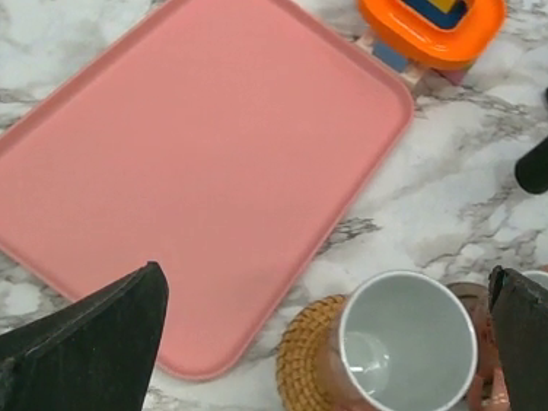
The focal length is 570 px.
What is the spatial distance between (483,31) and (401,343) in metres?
0.28

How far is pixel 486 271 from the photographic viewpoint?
0.45 m

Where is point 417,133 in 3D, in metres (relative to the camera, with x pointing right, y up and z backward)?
(0.127, 0.064, -0.494)

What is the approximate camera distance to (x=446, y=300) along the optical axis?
1.057 ft

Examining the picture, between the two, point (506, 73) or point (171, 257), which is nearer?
point (171, 257)

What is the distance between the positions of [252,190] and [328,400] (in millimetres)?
163

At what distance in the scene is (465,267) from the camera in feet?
1.48

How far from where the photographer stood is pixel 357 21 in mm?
531

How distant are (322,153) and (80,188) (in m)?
0.18

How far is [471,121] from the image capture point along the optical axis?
0.51 metres

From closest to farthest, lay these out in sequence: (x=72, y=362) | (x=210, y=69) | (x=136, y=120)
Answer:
(x=72, y=362), (x=136, y=120), (x=210, y=69)

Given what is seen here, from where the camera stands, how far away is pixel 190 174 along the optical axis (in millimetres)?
438

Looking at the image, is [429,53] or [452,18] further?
[452,18]

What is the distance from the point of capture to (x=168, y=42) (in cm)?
47.9

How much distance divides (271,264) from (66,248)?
0.14 meters

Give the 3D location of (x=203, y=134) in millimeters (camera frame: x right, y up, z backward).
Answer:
(-53, 55, -452)

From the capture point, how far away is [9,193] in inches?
16.15

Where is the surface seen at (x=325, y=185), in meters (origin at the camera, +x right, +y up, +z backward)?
(0.042, 0.016, -0.454)

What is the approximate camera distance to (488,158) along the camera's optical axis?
19.64 inches

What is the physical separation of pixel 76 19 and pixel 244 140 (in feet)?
0.54

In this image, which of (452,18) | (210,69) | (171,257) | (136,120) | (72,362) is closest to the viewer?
(72,362)

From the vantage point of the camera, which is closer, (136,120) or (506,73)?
(136,120)

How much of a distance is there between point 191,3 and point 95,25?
3.15 inches
